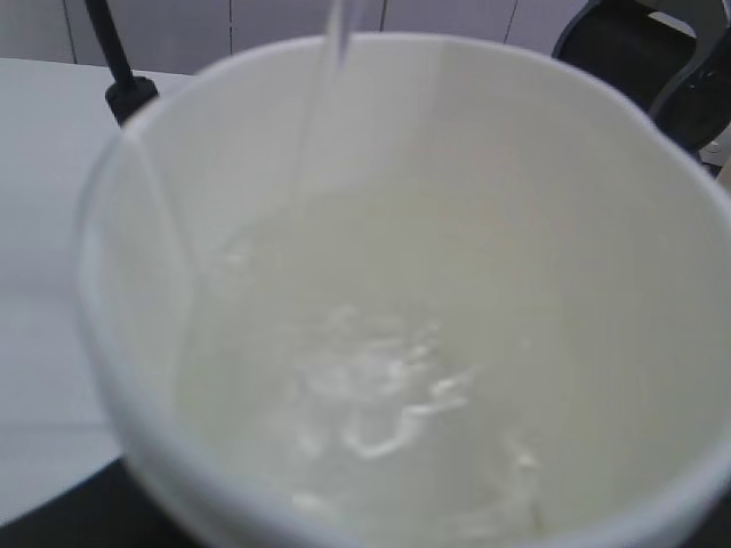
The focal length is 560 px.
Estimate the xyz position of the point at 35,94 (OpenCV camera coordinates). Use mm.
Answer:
(-314, -154, 541)

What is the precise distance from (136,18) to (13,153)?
86.7 centimetres

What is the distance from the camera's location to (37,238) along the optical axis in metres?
0.393

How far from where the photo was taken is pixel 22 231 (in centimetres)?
39.6

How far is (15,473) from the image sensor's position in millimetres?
270

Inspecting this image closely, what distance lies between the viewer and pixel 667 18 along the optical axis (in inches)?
10.90

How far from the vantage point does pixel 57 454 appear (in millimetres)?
280

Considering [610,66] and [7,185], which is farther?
[7,185]

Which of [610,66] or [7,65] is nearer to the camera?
[610,66]

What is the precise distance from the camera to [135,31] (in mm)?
1213

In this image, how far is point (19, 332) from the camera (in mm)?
332

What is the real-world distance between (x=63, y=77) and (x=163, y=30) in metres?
0.722

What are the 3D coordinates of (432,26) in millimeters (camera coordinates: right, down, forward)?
(151, -519, 1282)

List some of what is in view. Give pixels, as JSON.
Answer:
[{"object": "cup", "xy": [388, 343]}]

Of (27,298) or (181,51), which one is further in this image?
(181,51)

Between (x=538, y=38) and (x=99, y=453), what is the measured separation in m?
1.369

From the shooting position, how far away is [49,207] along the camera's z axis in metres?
0.420

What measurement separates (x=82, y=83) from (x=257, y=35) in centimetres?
73.7
